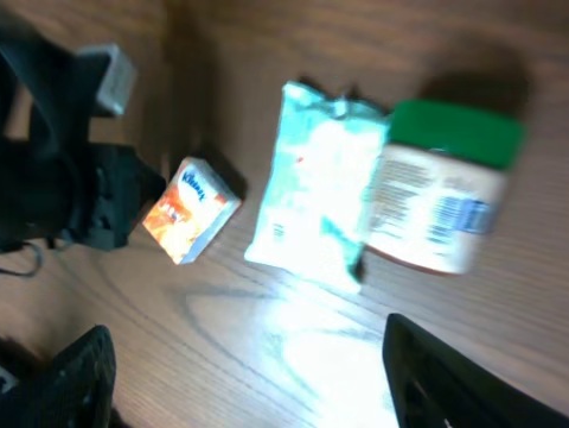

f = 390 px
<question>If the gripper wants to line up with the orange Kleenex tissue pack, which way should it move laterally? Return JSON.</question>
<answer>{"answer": "left"}</answer>
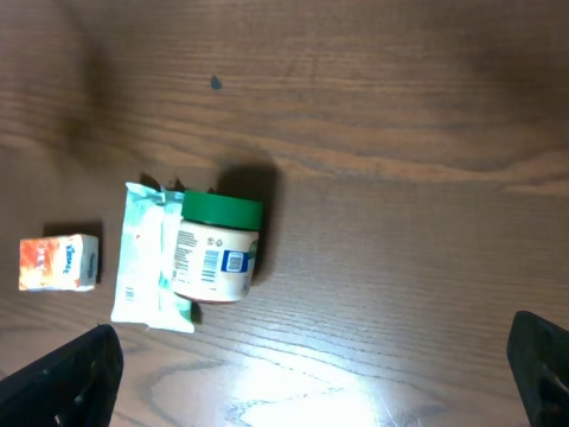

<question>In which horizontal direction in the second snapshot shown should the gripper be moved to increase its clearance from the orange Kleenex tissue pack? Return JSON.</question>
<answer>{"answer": "right"}</answer>
